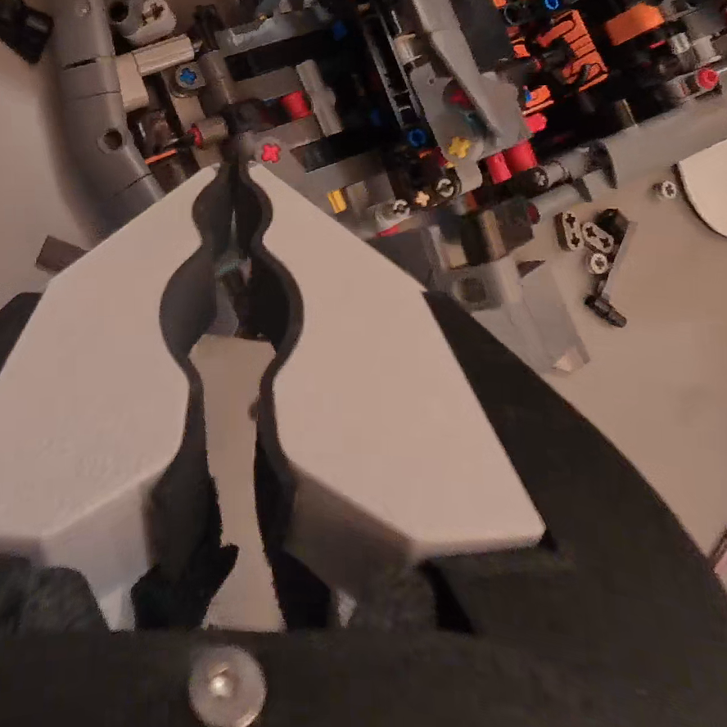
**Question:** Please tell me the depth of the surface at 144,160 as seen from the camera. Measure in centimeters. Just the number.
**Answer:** 16.3

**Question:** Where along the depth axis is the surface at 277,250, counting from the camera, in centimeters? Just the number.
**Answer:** 10.1

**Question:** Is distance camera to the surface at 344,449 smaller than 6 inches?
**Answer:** yes

